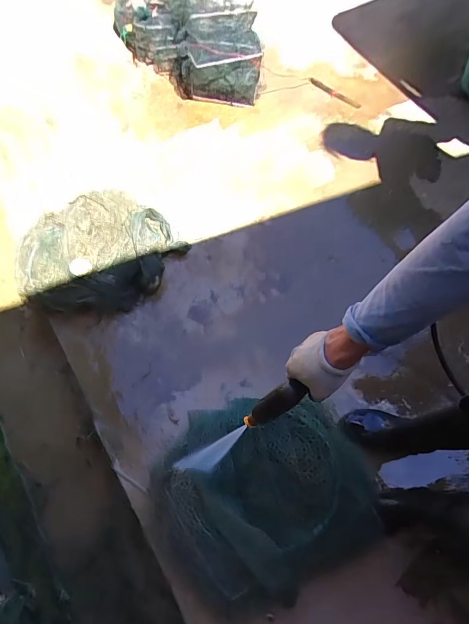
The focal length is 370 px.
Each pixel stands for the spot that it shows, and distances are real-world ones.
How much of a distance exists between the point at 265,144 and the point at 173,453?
1.295 m

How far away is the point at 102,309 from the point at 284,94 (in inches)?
45.76

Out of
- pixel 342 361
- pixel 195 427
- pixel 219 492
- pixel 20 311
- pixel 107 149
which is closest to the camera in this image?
pixel 342 361

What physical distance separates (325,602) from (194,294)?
0.937m

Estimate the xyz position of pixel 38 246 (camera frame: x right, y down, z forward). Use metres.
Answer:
(-0.610, -0.197, 1.135)

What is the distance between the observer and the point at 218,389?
1.106 m

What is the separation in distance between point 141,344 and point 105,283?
0.711 feet

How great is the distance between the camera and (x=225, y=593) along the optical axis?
2.595ft

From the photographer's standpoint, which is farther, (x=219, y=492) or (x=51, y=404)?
(x=51, y=404)

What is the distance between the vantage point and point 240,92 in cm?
156.7

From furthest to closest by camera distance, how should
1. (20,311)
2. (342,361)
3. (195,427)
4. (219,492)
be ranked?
1. (20,311)
2. (195,427)
3. (219,492)
4. (342,361)

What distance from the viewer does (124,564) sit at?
0.954m

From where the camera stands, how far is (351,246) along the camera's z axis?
1361 mm

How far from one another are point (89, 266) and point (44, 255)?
0.526 feet

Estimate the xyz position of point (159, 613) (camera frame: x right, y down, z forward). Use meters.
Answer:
(-0.204, 0.829, 0.904)

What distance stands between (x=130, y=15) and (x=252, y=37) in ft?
1.696

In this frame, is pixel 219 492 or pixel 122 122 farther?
pixel 122 122

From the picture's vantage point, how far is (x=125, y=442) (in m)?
1.019

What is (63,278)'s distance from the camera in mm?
1132

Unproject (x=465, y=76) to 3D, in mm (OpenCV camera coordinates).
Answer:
(936, -943, 1681)

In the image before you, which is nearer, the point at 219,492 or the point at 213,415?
the point at 219,492

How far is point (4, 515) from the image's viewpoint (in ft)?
3.103

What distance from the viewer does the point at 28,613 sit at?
2.724 ft
